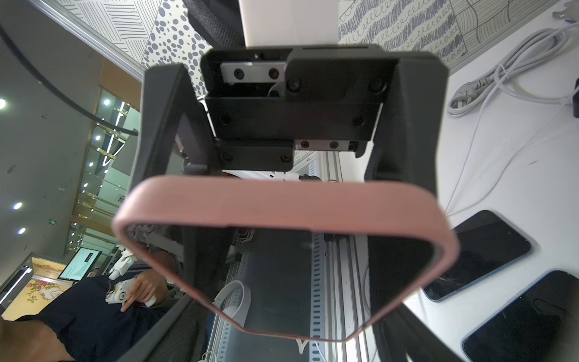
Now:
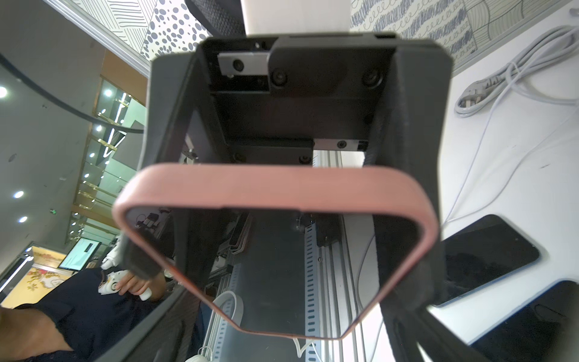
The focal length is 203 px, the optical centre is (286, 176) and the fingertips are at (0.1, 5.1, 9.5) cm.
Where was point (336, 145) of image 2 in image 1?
[329, 146]
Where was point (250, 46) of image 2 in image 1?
[249, 56]
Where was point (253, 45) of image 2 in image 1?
[252, 56]
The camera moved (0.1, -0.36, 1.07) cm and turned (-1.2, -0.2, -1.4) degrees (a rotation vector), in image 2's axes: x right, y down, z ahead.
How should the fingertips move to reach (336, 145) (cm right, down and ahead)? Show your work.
Match in image 1: (329, 146)
Lens distortion: small
Corrected for the turn = (329, 146) rotated by (1.2, 0.2, 1.4) degrees = (331, 143)
Parallax in x = 331 - 336 = -5 px, too small to triangulate
Estimated depth ≈ 12.0 cm
Right of the camera = (x - centre x) × depth / focal length = (336 - 286) × 12.0 / 203 = 3.0 cm
Down from the camera = (y - centre y) × depth / focal length = (145 - 176) × 12.0 / 203 = -1.8 cm
Offset = (right, down, depth) - fingertips = (3.0, -1.8, 12.0) - (0.1, 5.1, 9.5) = (2.9, -6.9, 2.5) cm
Between the fingers? no
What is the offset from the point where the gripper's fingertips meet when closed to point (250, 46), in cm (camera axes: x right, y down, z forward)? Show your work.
Match in image 1: (249, 56)
Lens distortion: small
Corrected for the turn = (249, 56) rotated by (1.2, 0.2, 1.4) degrees = (252, 49)
Parallax in y = 49 - 46 = 3 px, too small to triangulate
Estimated depth ≈ 9.5 cm
Right of the camera ≈ -1.7 cm
Down from the camera ≈ -5.7 cm
Offset = (right, down, depth) - fingertips = (-1.7, -5.7, 9.5) - (0.1, 5.1, 9.5) = (-1.8, -10.8, 0.0) cm
Between the fingers? no
